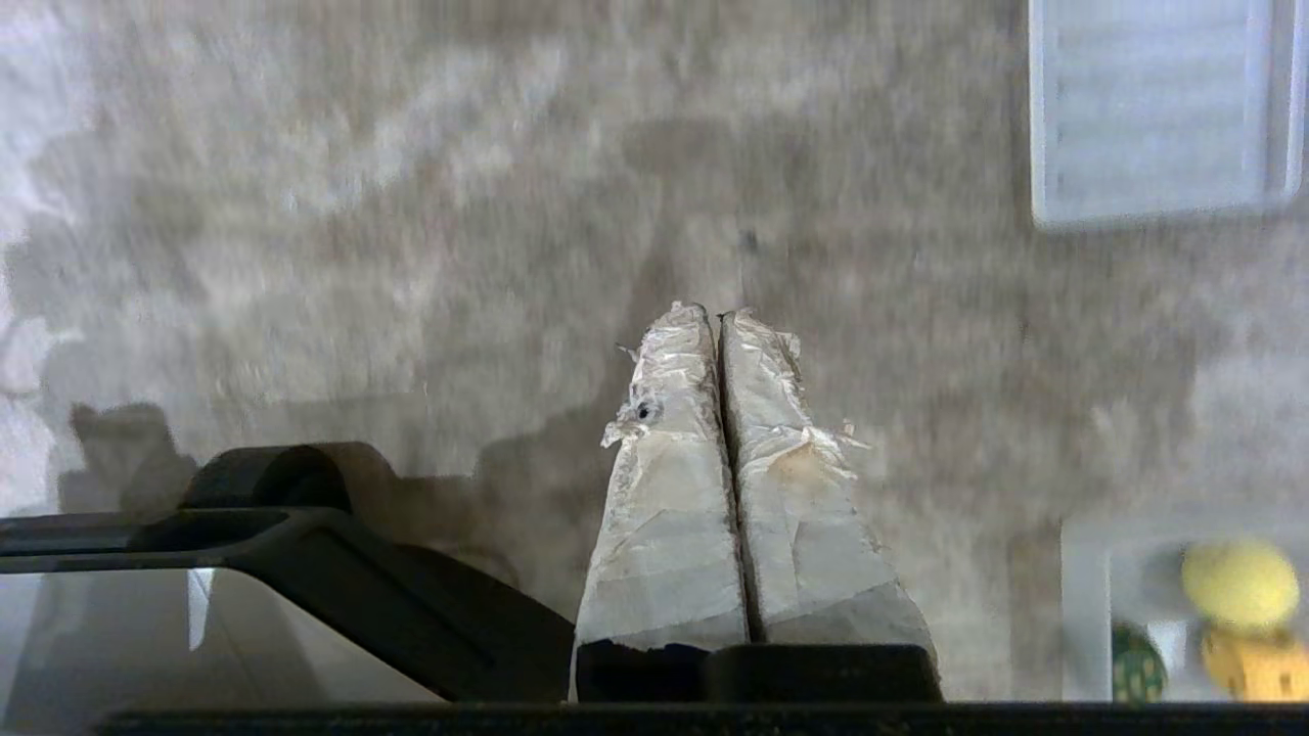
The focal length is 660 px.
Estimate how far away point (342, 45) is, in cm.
50.2
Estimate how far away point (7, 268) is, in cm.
54.9
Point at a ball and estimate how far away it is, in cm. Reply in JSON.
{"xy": [1240, 586], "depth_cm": 47.0}
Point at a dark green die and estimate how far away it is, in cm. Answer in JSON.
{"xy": [1137, 665], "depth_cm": 48.4}
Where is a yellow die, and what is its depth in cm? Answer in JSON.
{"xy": [1257, 662], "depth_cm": 48.0}
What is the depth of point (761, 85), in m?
0.487
